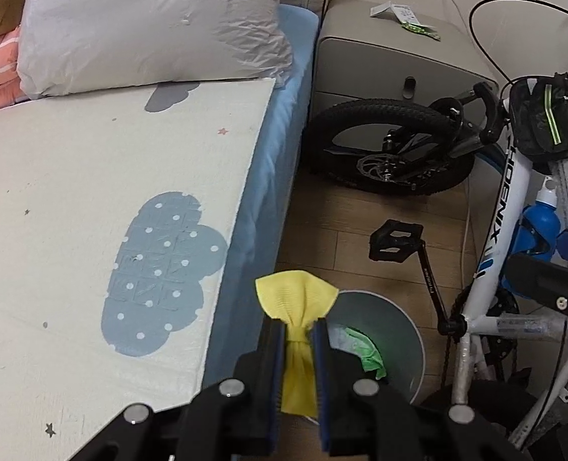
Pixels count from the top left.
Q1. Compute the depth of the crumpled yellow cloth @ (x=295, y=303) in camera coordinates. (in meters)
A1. 0.121 meters

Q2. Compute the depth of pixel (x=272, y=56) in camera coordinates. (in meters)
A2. 0.393 meters

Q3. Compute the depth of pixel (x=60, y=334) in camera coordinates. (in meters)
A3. 0.214 meters

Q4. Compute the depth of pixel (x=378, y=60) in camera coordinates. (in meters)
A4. 0.578 meters

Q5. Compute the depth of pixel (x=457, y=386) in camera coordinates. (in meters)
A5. 0.402 meters

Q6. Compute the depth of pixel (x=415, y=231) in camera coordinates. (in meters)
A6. 0.471 meters

